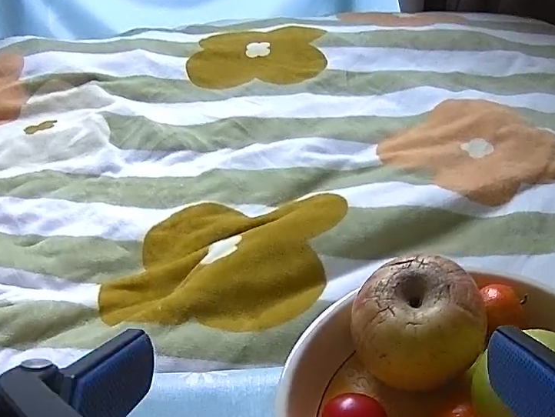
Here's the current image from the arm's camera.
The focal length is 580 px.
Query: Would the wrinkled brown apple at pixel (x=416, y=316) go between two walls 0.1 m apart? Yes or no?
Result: yes
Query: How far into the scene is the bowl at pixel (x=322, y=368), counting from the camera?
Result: 30.2 cm
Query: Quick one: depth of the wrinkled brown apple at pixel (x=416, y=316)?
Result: 27.2 cm
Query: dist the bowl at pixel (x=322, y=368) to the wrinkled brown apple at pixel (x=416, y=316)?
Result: 6.5 cm
